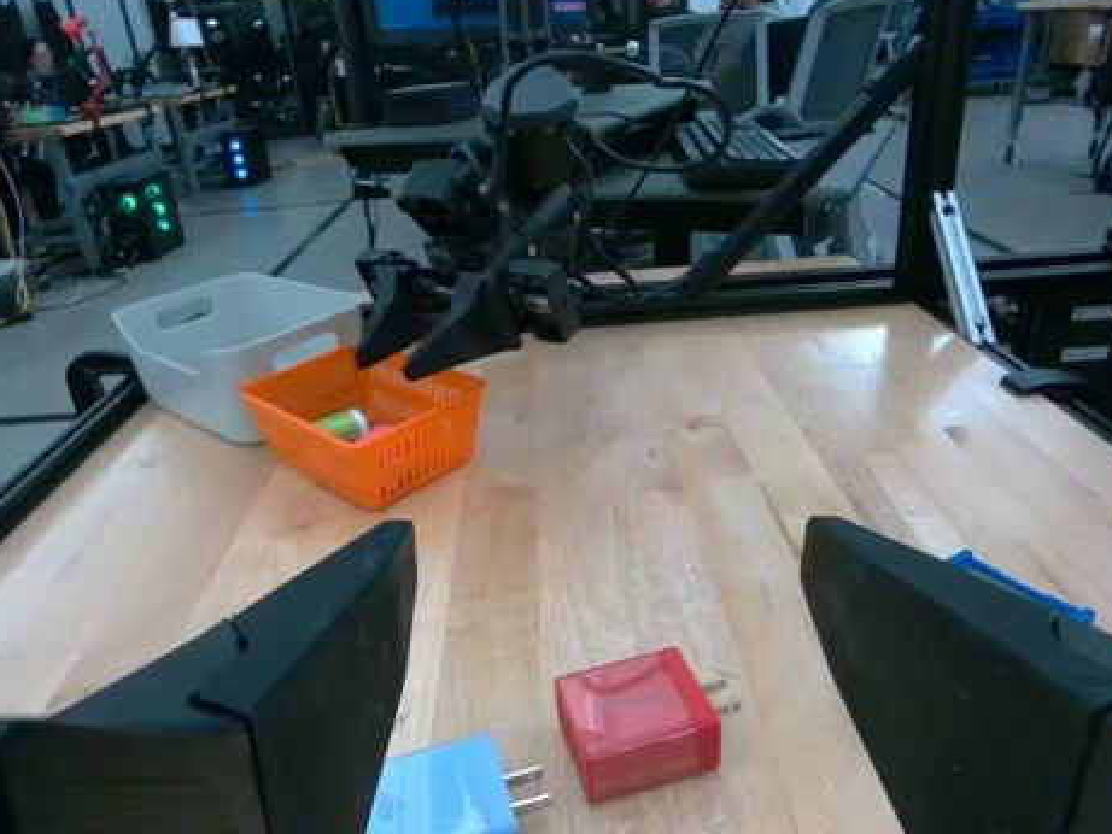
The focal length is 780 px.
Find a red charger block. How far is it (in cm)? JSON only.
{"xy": [638, 712], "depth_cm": 30.3}
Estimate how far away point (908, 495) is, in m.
0.462
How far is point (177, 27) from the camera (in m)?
4.845
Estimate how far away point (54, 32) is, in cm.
432.8
